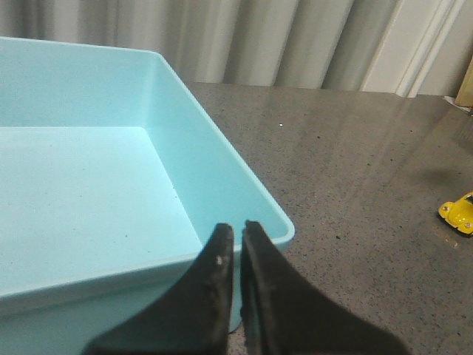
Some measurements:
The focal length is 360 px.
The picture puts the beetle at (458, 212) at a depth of 18.2 in.
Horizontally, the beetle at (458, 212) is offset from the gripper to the right.
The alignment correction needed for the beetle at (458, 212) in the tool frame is 11.2 in right and 5.9 in down.
